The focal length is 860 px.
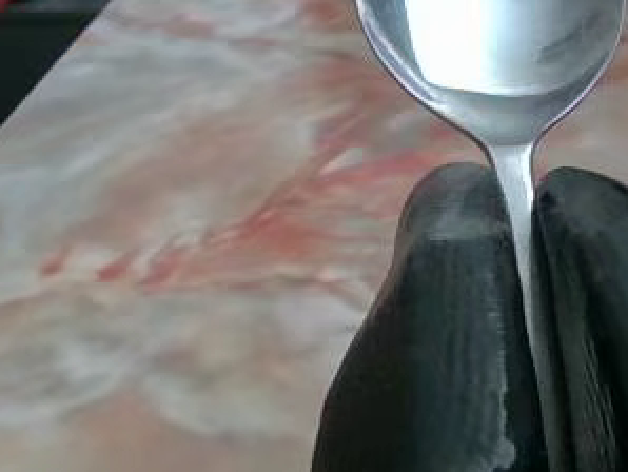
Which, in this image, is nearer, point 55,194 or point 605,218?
point 605,218

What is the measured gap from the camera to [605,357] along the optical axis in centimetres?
6.6

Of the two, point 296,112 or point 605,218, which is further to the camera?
point 296,112

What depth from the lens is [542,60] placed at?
11.6 cm

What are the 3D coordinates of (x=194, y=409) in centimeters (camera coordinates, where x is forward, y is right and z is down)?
(25.8, -3.3, 4.9)

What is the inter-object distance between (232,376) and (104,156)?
17.4 cm

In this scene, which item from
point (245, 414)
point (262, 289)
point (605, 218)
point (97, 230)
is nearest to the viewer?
point (605, 218)

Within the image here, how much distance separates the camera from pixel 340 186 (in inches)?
14.48

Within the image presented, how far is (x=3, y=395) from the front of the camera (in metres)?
0.27

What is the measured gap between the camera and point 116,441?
0.25m

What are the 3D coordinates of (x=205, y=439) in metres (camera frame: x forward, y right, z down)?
(0.248, -0.029, 0.055)

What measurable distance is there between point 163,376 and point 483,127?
18.0 centimetres

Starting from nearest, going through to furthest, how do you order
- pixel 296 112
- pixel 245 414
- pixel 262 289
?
pixel 245 414
pixel 262 289
pixel 296 112

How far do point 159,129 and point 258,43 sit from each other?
5.28 inches

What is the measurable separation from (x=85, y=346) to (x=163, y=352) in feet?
0.08

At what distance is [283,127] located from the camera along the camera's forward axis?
1.388ft

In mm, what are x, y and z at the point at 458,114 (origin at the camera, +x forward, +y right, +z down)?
(115, 20, -17)

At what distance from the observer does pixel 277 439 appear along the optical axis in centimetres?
24.5

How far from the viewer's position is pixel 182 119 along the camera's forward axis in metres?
0.44

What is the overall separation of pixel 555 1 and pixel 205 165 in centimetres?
28.7

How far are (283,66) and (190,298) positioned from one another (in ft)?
0.75

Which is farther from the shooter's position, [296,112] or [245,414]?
[296,112]

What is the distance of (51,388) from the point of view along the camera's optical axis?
0.27 metres
